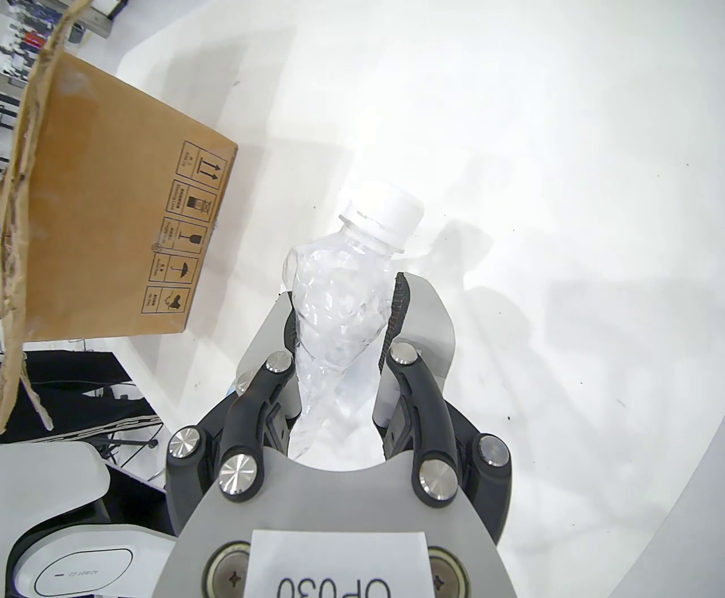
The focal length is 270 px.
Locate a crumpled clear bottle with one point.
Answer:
(341, 282)

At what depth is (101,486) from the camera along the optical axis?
0.450 meters
